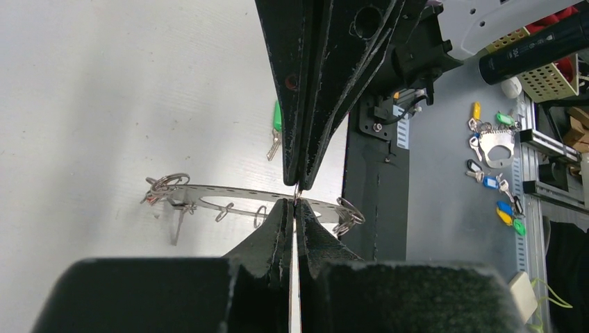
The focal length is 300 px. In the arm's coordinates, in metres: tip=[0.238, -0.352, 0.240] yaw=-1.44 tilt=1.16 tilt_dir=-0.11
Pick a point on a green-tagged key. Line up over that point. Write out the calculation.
Green-tagged key: pixel (275, 148)
Spot straight below the gripper: (203, 223)
Gap right in the image ~ 0.084 m
Gap up in the image ~ 0.098 m
Image right, in the arm's axes = (cos(yaw), sin(yaw)) = (cos(-1.44), sin(-1.44)) = (0.130, -0.991)
Image up, in the arm's axes = (-sin(yaw), cos(yaw)) = (0.991, 0.130)
Move = gap right * image right + gap up * image up = 0.084 * (0.130, -0.991) + 0.098 * (0.991, 0.130) = (0.108, -0.071) m
New position = tip + move = (0.238, -0.352) + (0.108, -0.071) = (0.346, -0.423) m
Distance to move = sqrt(0.108**2 + (-0.071)**2) = 0.129 m
Lined up before moving (within 0.02 m)? 0.129 >= 0.02, so no
